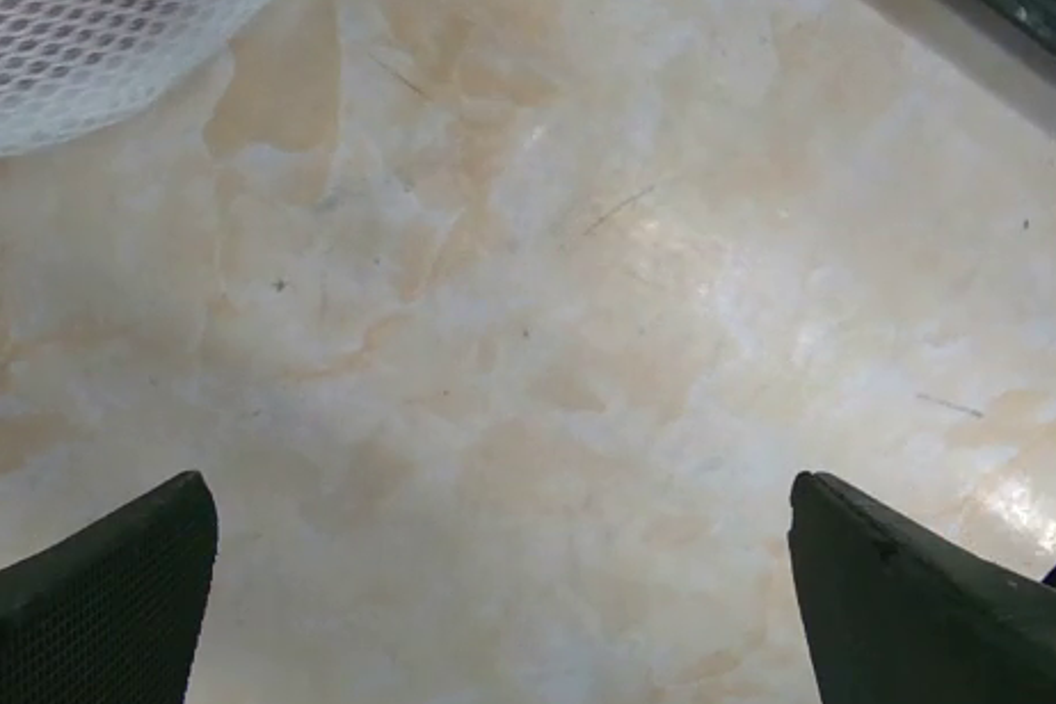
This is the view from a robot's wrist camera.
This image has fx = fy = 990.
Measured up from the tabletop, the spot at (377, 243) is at 0.0cm.
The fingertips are 10.2cm off the tabletop.
